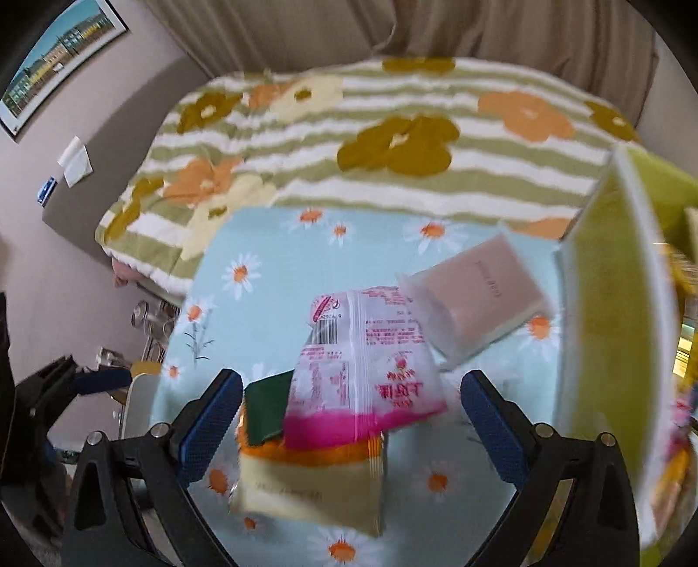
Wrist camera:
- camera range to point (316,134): 0.626 m.
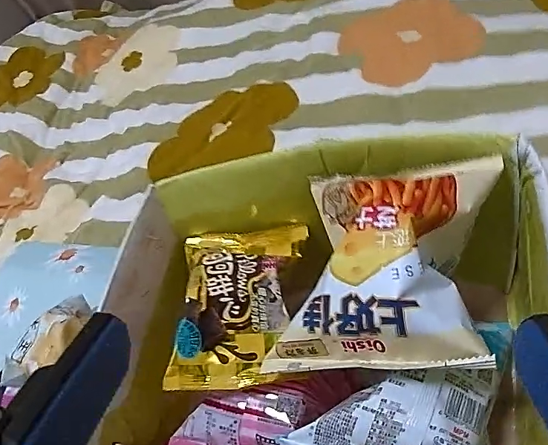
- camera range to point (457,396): 0.204 m.
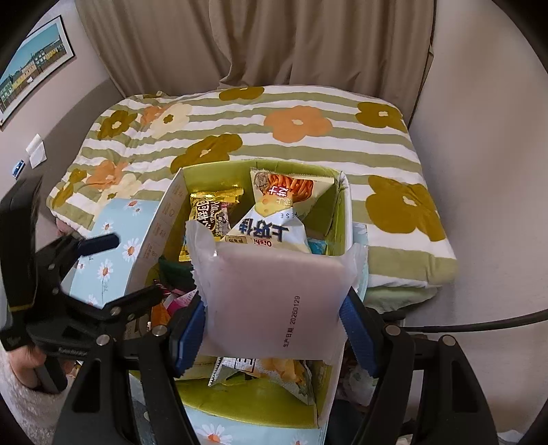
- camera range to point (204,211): 0.278 m.
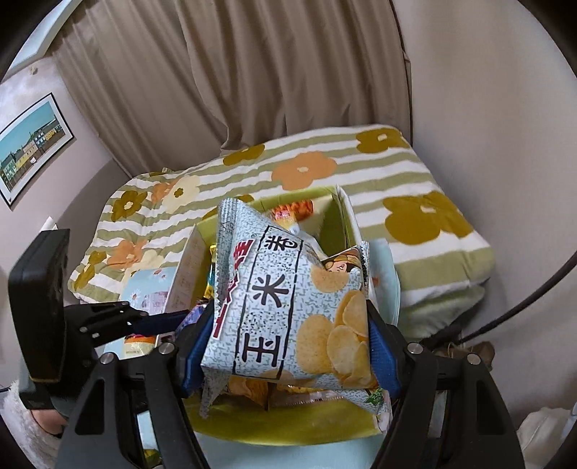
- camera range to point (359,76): 0.919 m.
